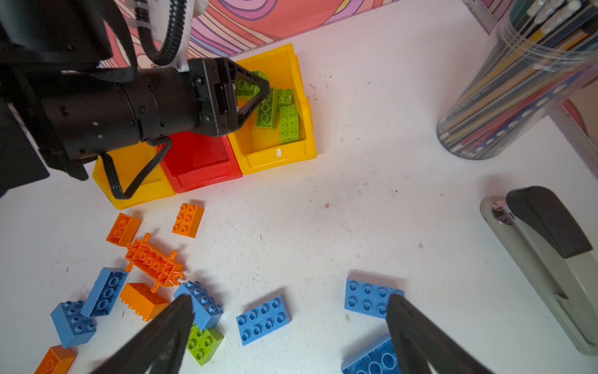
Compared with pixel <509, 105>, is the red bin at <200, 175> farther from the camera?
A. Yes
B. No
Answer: A.
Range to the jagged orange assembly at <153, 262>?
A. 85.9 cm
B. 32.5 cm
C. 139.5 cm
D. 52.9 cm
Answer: B.
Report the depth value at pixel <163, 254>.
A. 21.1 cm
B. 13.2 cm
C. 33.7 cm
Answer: C.
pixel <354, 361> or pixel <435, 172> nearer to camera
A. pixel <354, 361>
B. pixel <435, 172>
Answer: A.
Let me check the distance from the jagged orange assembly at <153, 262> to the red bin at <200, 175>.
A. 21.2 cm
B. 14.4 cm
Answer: B.
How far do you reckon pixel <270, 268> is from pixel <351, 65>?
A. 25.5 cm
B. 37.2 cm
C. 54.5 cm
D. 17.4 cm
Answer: B.
